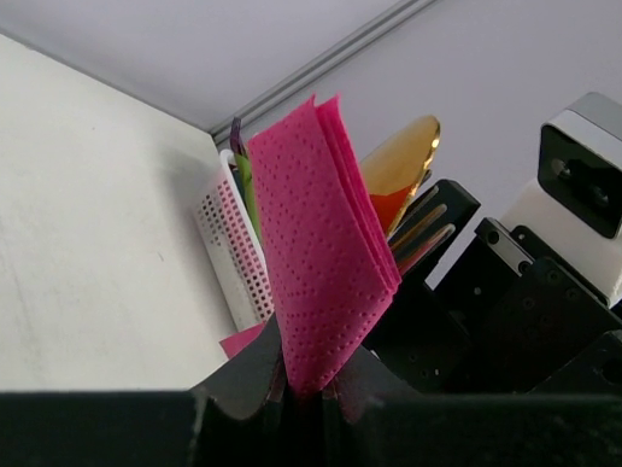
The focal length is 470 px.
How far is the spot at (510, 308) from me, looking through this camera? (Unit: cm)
20.0 centimetres
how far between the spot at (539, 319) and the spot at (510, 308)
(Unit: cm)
1.2 centimetres
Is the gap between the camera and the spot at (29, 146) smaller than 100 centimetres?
yep
